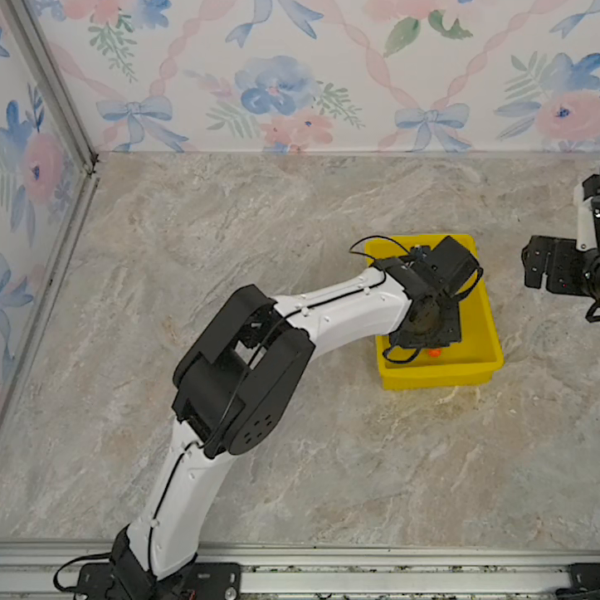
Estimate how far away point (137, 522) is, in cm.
64.0
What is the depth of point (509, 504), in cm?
82.4
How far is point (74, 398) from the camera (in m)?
0.92
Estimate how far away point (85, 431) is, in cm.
88.9
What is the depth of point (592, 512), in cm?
82.2
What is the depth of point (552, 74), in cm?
112.0
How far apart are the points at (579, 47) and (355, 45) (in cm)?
38.9
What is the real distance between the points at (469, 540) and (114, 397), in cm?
54.1
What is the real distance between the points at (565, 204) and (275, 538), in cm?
75.2
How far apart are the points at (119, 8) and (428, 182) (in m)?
0.62
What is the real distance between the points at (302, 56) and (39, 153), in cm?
49.5
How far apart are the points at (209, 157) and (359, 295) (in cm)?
67.6
